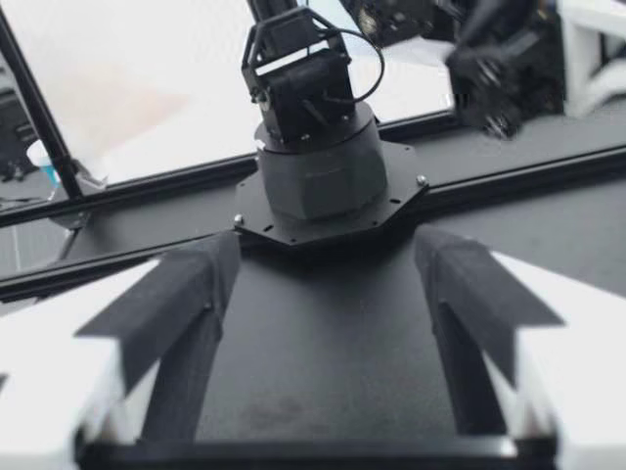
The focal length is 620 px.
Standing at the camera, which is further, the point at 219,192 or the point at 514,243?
the point at 219,192

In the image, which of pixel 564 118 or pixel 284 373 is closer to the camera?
pixel 284 373

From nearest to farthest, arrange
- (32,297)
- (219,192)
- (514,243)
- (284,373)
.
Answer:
(284,373) → (514,243) → (32,297) → (219,192)

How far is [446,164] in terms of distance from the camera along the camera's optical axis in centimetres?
71.7

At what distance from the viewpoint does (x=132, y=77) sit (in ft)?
2.612

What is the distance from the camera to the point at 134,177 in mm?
828

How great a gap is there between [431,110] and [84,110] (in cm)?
45.4

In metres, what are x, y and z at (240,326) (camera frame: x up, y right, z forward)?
(-0.072, -0.061, 0.544)

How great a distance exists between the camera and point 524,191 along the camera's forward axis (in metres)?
0.635

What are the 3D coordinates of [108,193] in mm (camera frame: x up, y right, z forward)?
(65, -260, 802)

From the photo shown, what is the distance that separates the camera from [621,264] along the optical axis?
51.3 cm

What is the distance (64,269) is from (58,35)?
0.285 meters

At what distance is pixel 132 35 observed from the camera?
2.525 ft

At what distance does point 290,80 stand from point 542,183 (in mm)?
285

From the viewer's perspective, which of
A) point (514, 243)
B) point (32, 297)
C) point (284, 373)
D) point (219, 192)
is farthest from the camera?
point (219, 192)

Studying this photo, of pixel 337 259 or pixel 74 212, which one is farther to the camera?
pixel 74 212

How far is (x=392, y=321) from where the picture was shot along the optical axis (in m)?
0.508

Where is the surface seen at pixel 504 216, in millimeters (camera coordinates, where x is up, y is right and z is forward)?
(27, 189, 606)

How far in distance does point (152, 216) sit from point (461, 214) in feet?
1.201

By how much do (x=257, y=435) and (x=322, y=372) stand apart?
71 millimetres

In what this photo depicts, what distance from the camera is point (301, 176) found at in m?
0.597

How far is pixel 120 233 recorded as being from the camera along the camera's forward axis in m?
0.735
